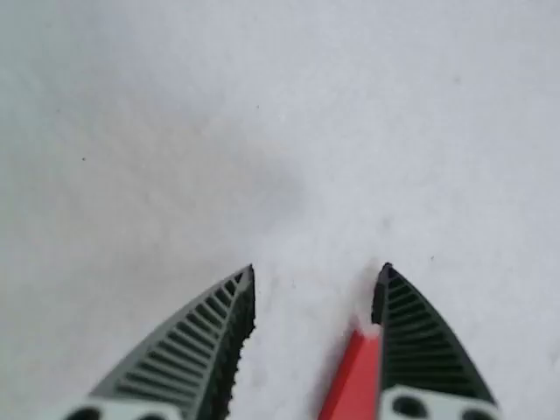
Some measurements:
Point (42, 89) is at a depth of 5 inches.
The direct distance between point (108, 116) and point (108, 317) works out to 3 inches.
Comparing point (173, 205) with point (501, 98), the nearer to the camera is point (173, 205).
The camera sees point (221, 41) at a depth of 6 inches.
